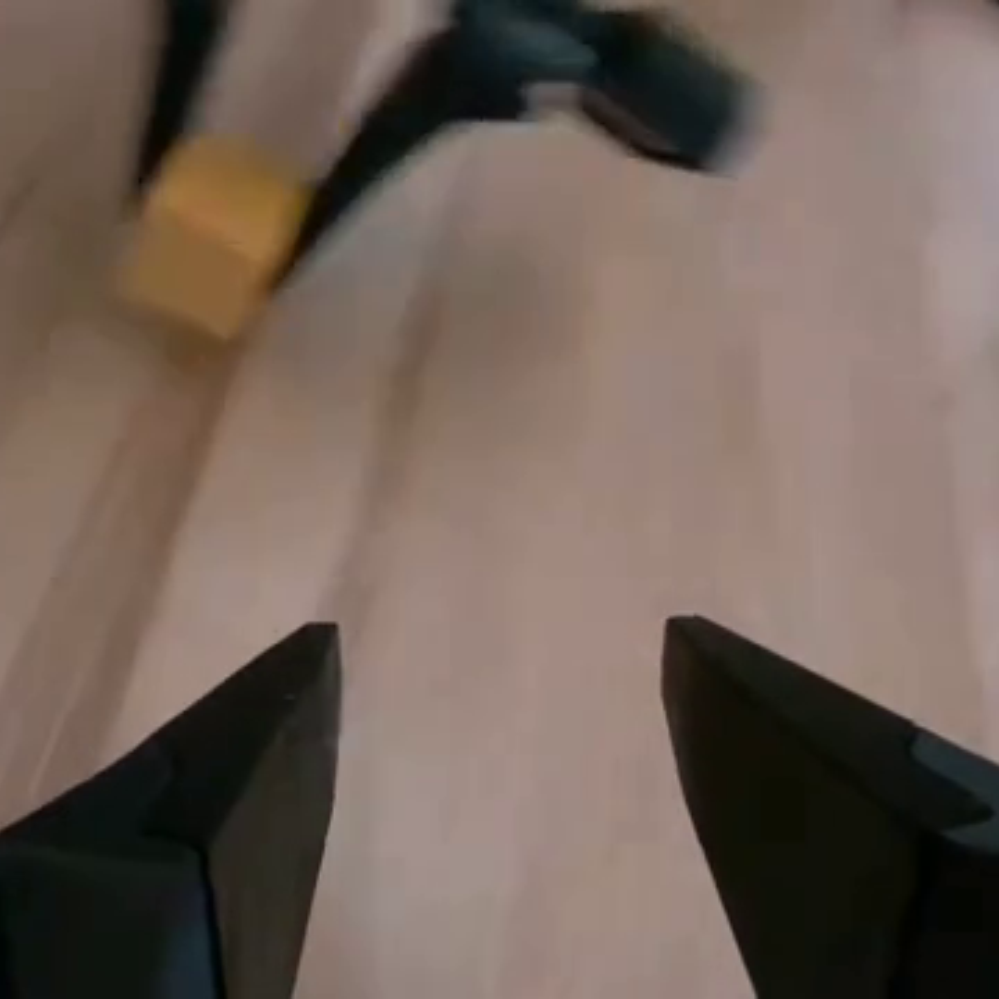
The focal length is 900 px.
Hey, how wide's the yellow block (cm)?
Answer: Approximately 3.2 cm.
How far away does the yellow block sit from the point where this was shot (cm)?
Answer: Approximately 19.8 cm.
